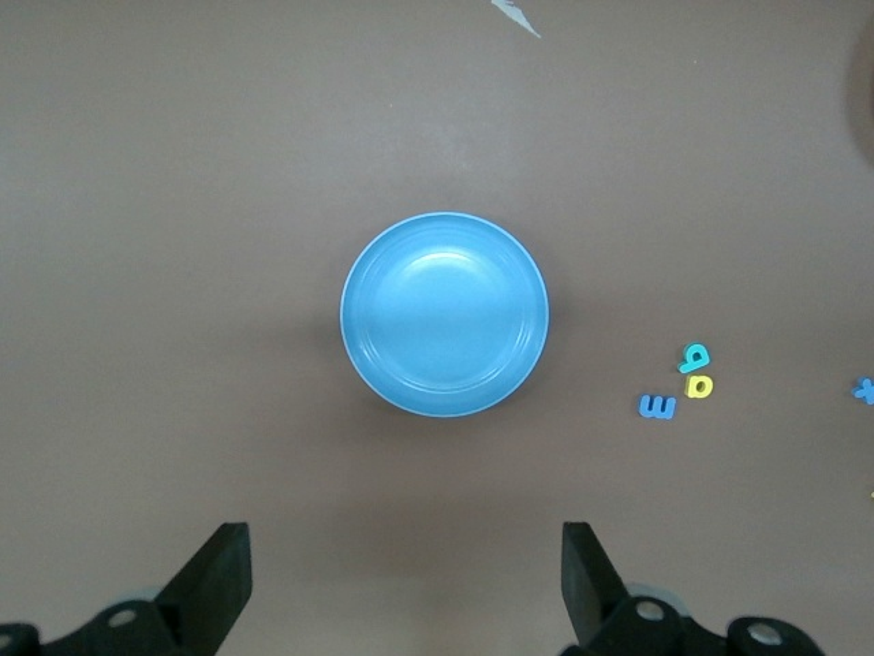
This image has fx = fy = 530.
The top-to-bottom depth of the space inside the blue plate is 19 millimeters.
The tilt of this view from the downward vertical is 11°.
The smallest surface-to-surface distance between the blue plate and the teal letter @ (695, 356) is 146 millimeters.
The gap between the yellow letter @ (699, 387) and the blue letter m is 12 millimeters.
